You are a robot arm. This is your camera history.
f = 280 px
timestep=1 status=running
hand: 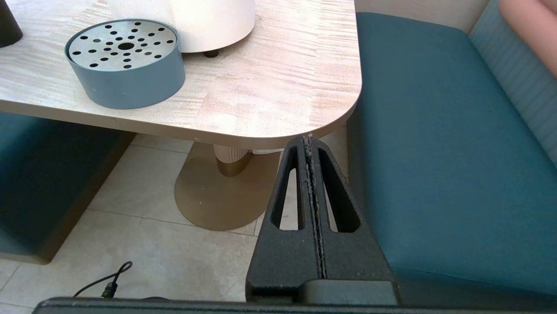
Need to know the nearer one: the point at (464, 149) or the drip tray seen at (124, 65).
the drip tray seen at (124, 65)
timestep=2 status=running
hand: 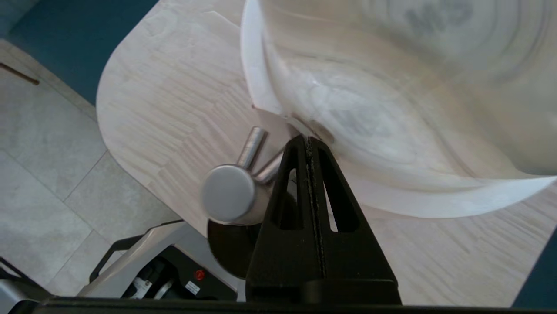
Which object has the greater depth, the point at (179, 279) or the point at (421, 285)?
the point at (179, 279)
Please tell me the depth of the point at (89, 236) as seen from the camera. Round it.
around 123 cm
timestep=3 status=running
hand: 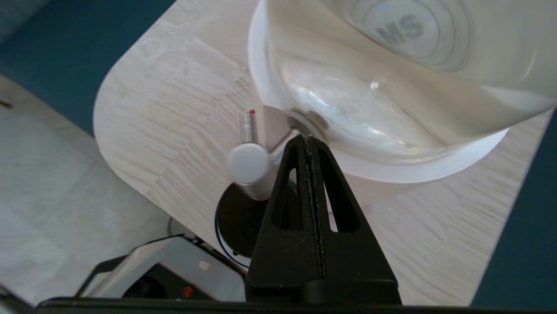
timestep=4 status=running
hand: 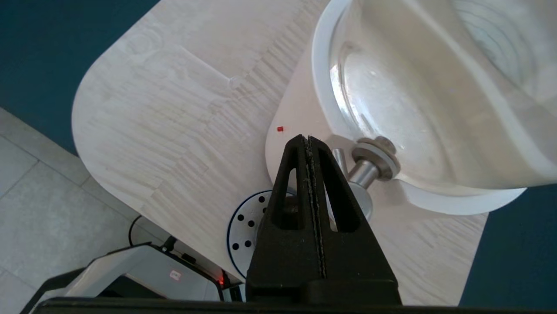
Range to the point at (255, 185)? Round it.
around 41 cm
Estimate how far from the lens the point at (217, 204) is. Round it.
around 40 cm
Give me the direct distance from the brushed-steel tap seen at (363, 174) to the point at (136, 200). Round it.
around 34 cm
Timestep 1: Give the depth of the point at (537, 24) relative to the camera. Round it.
around 84 cm
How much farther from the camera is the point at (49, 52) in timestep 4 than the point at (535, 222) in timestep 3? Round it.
27 cm
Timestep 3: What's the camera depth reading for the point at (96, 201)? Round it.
around 124 cm
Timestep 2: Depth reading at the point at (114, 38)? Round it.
around 76 cm
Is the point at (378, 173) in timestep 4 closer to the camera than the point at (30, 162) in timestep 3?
yep
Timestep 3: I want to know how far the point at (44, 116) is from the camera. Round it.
around 135 cm
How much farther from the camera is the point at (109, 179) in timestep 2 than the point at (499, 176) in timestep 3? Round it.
85 cm
